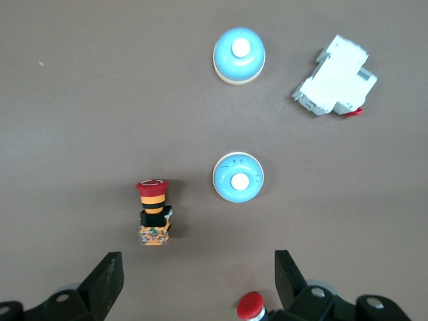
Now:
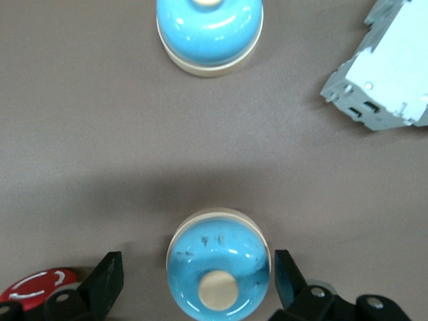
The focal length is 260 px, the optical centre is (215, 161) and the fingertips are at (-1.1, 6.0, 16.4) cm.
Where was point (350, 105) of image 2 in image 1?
[305, 102]
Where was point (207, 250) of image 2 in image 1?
[235, 165]
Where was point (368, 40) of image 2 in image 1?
[315, 71]
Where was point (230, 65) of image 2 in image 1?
[248, 81]
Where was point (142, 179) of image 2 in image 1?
[201, 135]
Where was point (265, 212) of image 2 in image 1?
[261, 154]
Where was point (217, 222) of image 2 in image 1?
[239, 155]
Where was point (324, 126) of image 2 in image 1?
[293, 112]
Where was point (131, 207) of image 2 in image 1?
[196, 149]
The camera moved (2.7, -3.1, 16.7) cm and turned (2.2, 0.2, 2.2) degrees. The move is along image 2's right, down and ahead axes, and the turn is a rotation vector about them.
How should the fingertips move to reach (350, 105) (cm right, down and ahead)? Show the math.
Same point in image 1: (305, 102)
Lens distortion: small
Without the rotation = (305, 102) rotated by (-2.2, -0.2, -2.2) degrees = (301, 109)
Disparity in x = 301 - 350 = -49 px
Pixels from centre = 301 - 215 = 86 px
Depth = (focal length * move right - pixels from centre * move ahead) / disparity = (260 * 2.7 - 86 * 16.7) / (-49) = (702 - 1436.2) / (-49) = -734.2 / (-49) = 15.0 cm
Right of the camera = (x - centre x) * depth / focal length = (350 - 215) * 15.0 / 260 = 7.8 cm
Down from the camera = (y - centre y) * depth / focal length = (105 - 161) * 15.0 / 260 = -3.2 cm
Offset = (right, down, depth) - fingertips = (7.8, -3.2, 15.0) - (-1.1, 6.0, 16.4) = (8.9, -9.2, -1.4) cm
Would the fingertips close on that exact spot? no
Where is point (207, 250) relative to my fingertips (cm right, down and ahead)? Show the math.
Same point in image 1: (235, 165)
Lens distortion: small
Without the rotation = (235, 165) rotated by (-2.2, -0.2, -2.2) degrees = (234, 174)
Disparity in y = 174 - 250 = -76 px
Pixels from centre = 174 - 161 = 13 px
Depth = (focal length * move down - pixels from centre * move ahead) / disparity = (260 * (-3.1) - 13 * 16.7) / (-76) = (-806 - 217.1) / (-76) = -1023.1 / (-76) = 13.5 cm
Right of the camera = (x - centre x) * depth / focal length = (207 - 215) * 13.5 / 260 = -0.4 cm
Down from the camera = (y - centre y) * depth / focal length = (250 - 161) * 13.5 / 260 = 4.6 cm
Offset = (right, down, depth) - fingertips = (-0.4, 4.6, 13.5) - (-1.1, 6.0, 16.4) = (0.7, -1.4, -2.9) cm
Would the fingertips close on that exact spot? maybe
